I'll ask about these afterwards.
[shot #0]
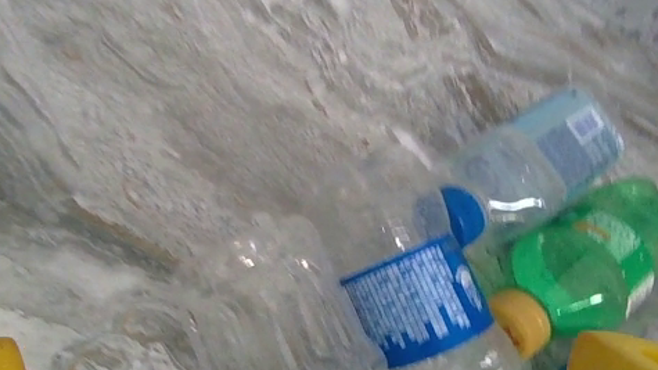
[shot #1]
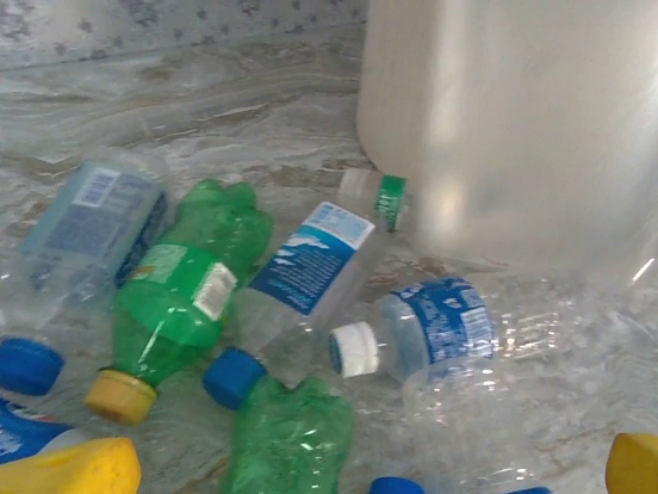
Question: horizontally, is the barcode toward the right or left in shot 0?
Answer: right

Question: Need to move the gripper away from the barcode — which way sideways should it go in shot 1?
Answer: right

